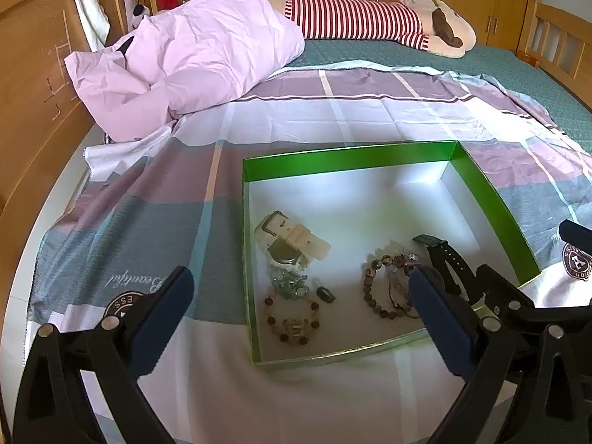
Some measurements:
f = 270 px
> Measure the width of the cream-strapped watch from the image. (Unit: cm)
6.4
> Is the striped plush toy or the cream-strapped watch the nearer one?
cream-strapped watch
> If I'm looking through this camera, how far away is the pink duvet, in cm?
45.3
